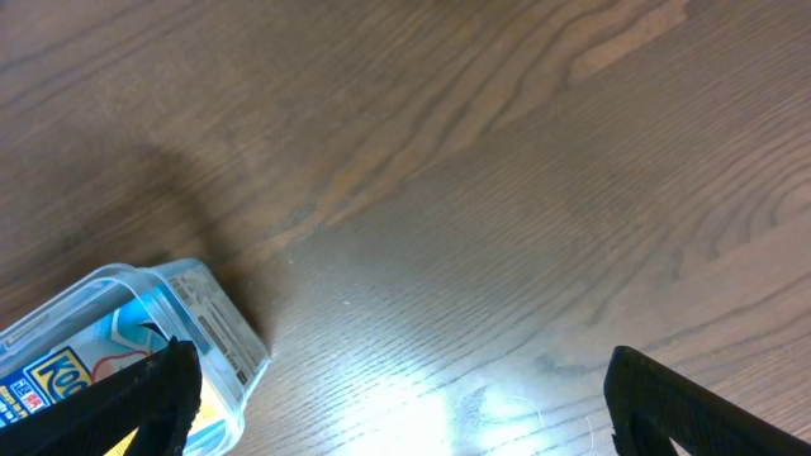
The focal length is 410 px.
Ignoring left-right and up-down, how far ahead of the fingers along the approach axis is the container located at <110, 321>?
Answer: Around 178 mm forward.
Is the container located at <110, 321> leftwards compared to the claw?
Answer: Yes.
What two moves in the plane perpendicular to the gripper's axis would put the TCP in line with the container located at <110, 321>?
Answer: Shift 222 mm left and 122 mm down.
